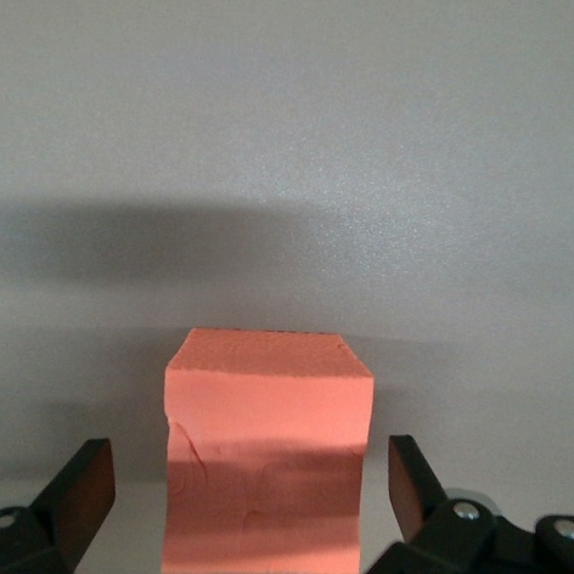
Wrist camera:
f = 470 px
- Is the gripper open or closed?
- It is open.
- Sideways adjustment for the block at (266, 460) (cm)?
- 0.6 cm right
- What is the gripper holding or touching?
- The gripper doesn't appear to be holding or touching anything.
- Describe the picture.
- An orange-pink foam-like block with a crack in its front face stands between two black gripper fingers against a plain grey surface with soft shadows.
